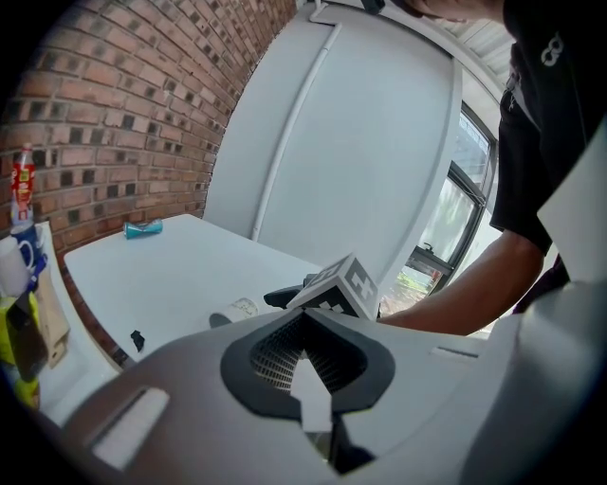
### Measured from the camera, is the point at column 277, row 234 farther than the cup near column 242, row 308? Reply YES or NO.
YES

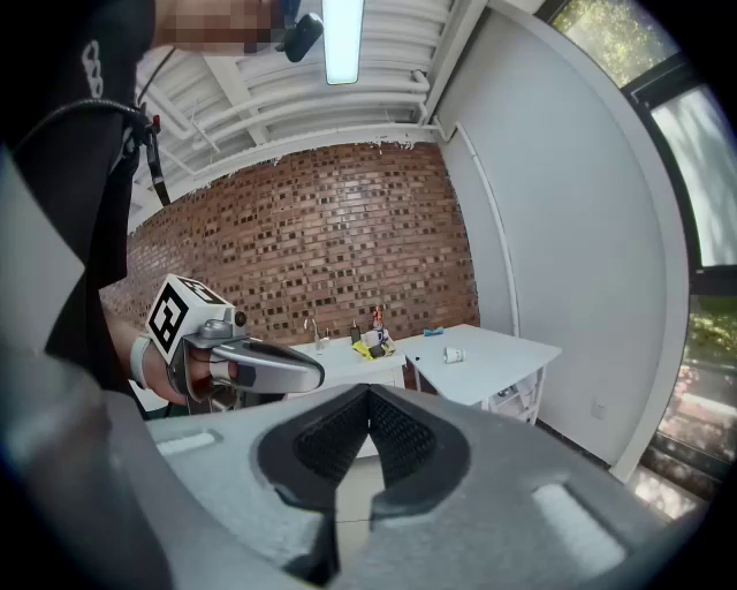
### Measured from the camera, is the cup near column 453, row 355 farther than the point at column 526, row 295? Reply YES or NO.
NO

